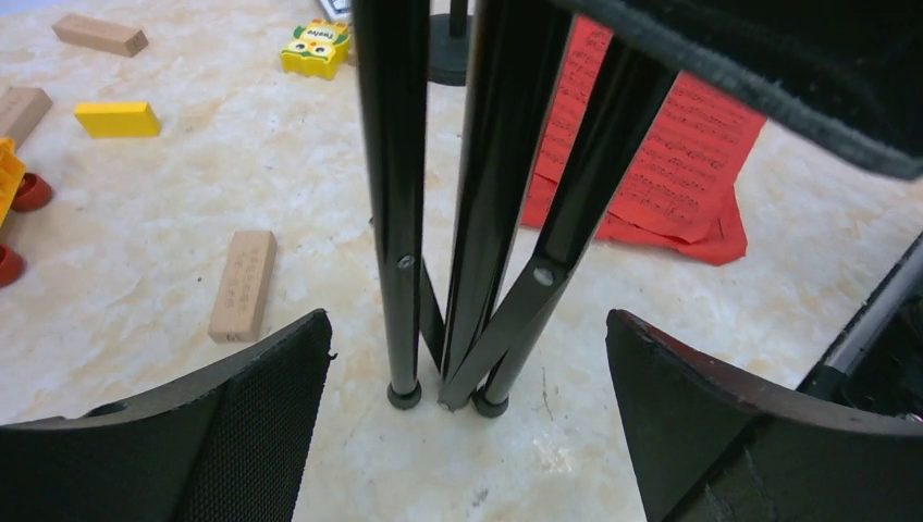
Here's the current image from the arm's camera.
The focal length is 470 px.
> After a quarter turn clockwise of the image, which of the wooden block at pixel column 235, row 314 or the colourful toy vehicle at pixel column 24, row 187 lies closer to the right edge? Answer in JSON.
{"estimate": "the colourful toy vehicle"}
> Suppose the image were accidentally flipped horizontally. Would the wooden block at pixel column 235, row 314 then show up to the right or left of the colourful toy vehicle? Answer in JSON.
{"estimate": "left"}
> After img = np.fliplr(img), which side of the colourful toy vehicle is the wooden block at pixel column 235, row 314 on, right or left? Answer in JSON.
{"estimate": "left"}
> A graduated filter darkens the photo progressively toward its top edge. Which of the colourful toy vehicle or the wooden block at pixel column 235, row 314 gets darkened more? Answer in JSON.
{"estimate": "the colourful toy vehicle"}
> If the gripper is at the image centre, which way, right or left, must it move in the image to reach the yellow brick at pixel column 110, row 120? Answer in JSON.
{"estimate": "left"}
